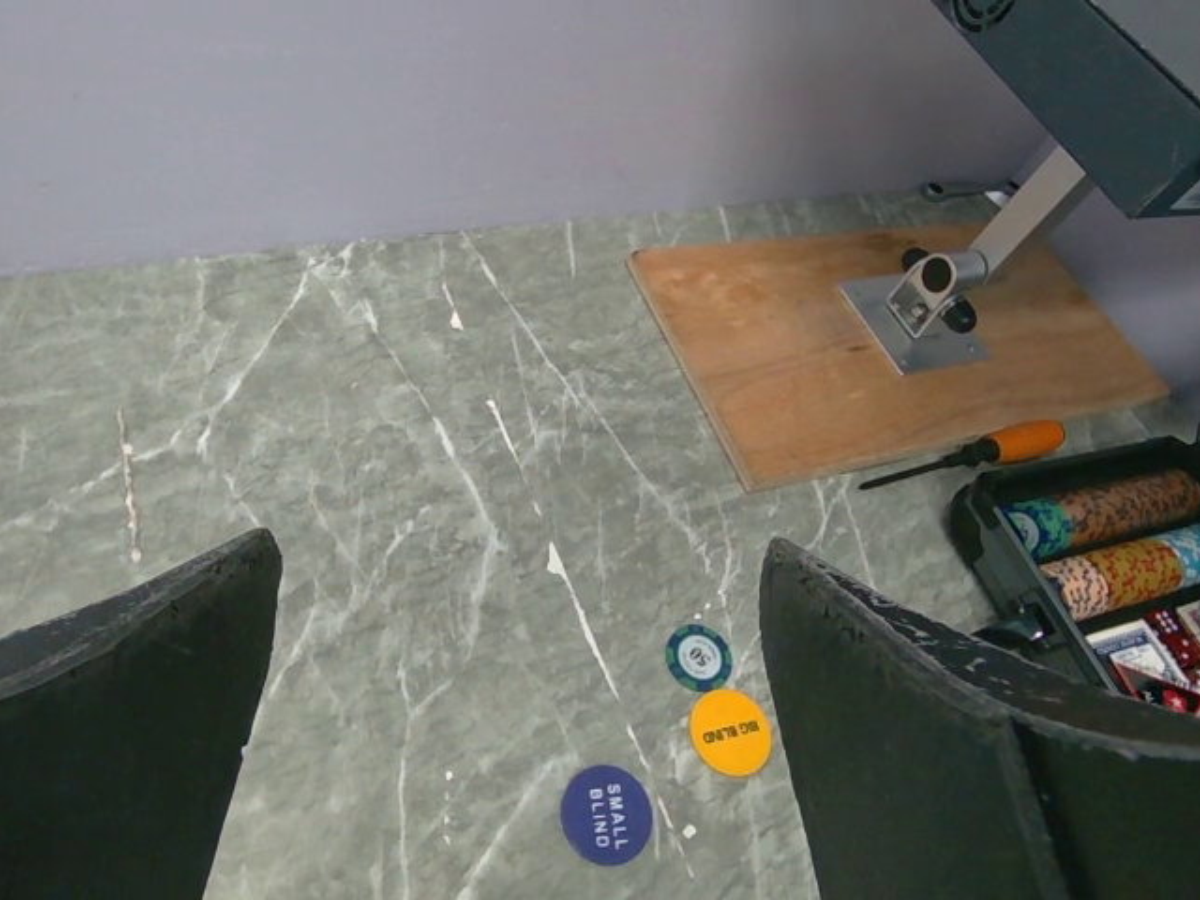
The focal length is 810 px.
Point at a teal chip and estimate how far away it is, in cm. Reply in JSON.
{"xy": [694, 651], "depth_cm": 47.2}
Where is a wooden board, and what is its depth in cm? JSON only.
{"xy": [814, 411], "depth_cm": 59.1}
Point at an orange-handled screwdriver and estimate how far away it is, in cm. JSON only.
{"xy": [1024, 441], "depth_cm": 60.6}
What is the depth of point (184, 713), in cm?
10.9
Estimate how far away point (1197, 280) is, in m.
0.71
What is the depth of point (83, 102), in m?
0.45
